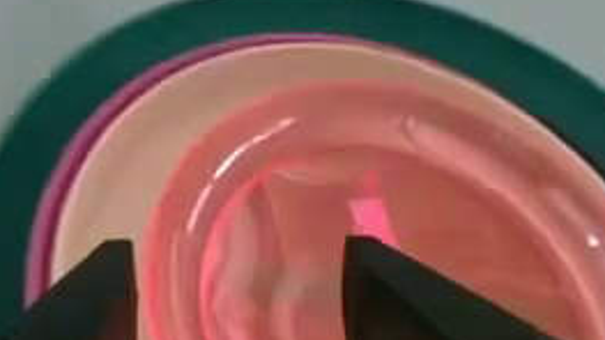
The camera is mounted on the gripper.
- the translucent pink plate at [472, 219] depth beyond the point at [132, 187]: 4.2cm
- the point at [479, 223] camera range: 26.3cm
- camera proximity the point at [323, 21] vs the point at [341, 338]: The point at [341, 338]
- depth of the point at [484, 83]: 28.8cm
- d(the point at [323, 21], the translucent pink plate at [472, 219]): 9.2cm
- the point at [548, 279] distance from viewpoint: 25.5cm
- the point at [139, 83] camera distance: 24.5cm
